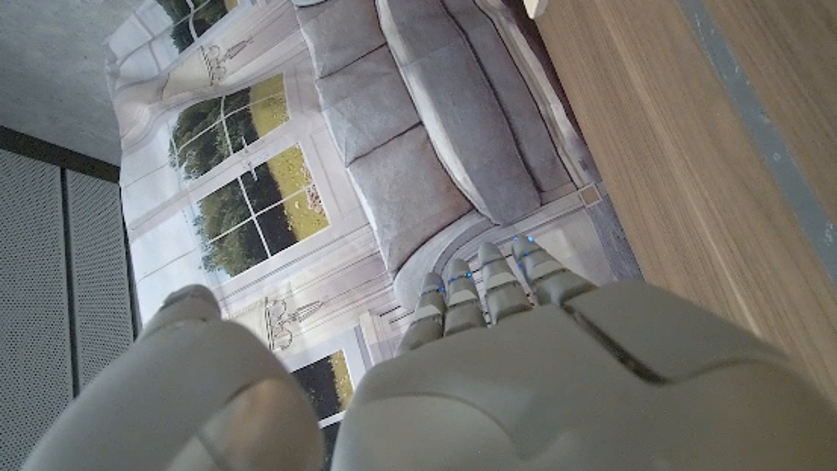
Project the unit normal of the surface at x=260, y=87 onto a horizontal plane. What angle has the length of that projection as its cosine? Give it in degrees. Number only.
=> 9
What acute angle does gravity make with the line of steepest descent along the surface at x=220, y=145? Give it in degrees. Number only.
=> 1
